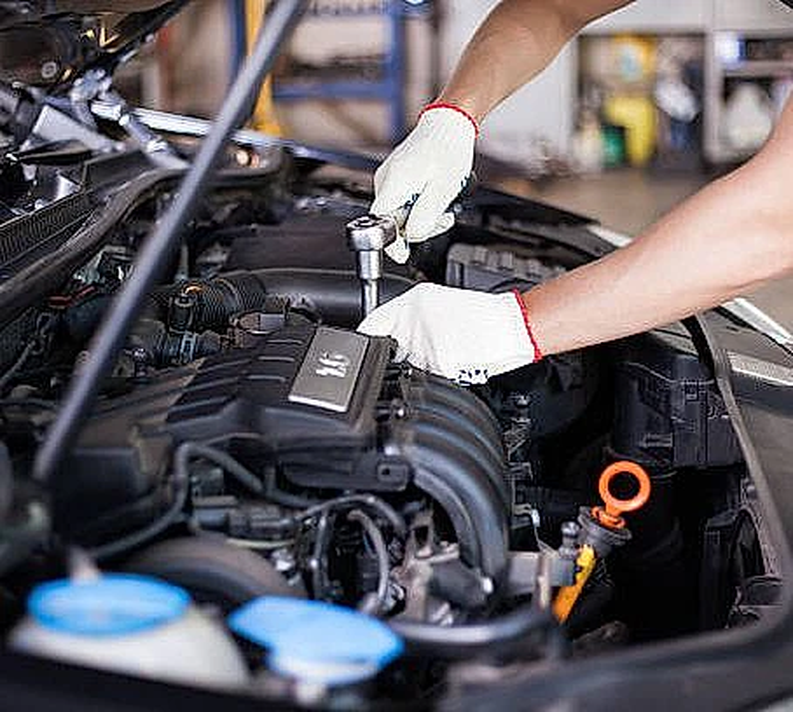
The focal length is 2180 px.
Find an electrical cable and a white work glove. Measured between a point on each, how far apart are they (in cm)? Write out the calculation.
Electrical cable: pixel (383, 564), depth ≈ 201.5 cm
White work glove: pixel (456, 332), depth ≈ 237.7 cm
Difference across the image ≈ 23.2 cm
Depth difference = 237.7 - 201.5 = 36.2 cm
Total distance = sqrt(difference across the image^2 + depth difference^2) = sqrt(23.2^2 + 36.2^2) = 43.0 cm
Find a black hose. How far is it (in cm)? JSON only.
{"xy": [481, 634], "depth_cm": 179.3}
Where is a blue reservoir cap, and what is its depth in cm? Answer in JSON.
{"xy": [317, 639], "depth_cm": 173.3}
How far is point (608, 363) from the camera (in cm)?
272.0
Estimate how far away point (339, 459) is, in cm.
204.5
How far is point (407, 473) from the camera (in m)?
2.050
